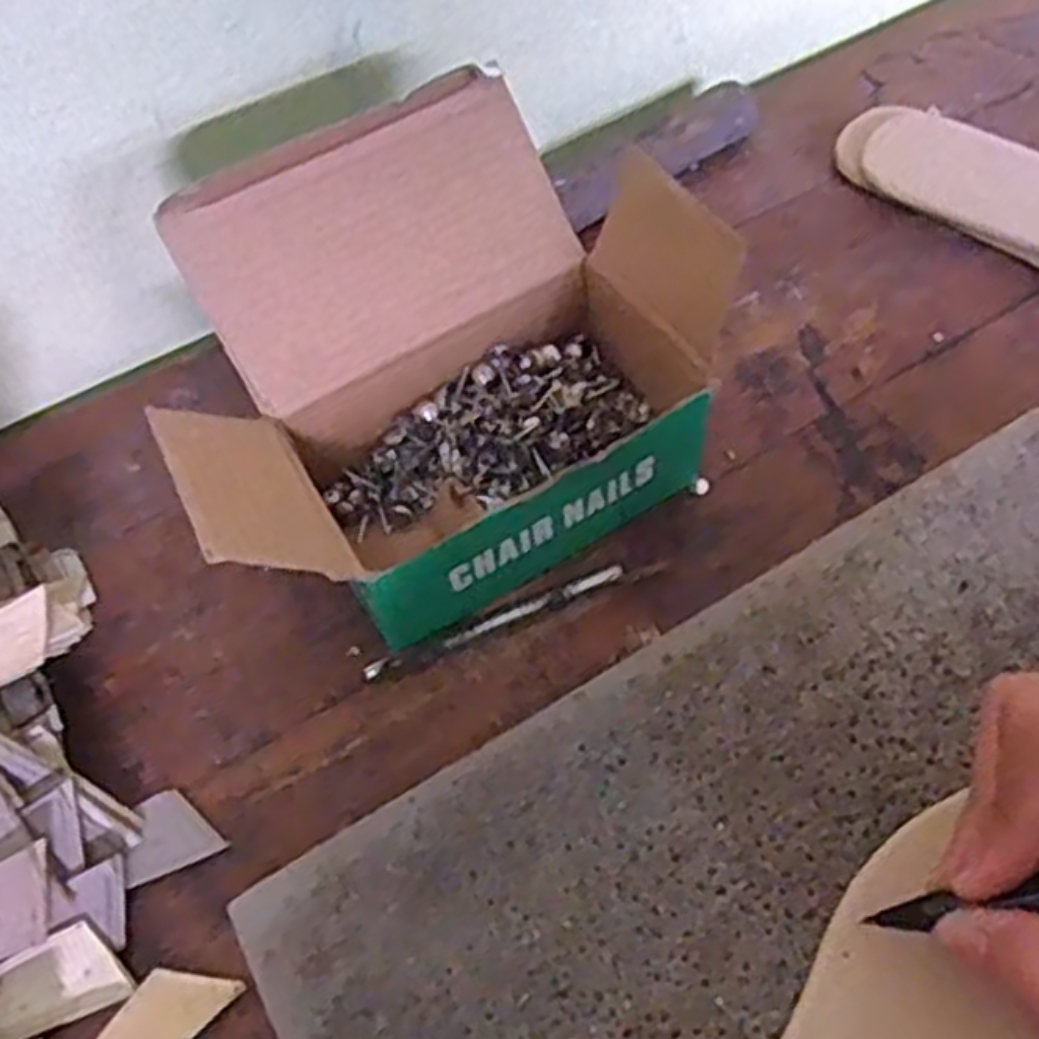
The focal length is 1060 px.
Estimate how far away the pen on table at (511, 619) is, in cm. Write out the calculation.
Endpoints: (361, 676), (661, 562)
Actual span ≈ 10.1 cm
Apparent span = √((661 − 361)² + (676 − 562)²) = 321 px
Depth = focal length × actual span / apparent span = 1060 × 10.1 / 321 = 33.4 cm
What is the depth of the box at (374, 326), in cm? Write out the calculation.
Endpoints: (146, 410), (711, 406)
Actual span ≈ 17.5 cm
Apparent span = √((711 − 146)² + (410 − 406)²) = 565 px
Depth = focal length × actual span / apparent span = 1060 × 17.5 / 565 = 32.8 cm
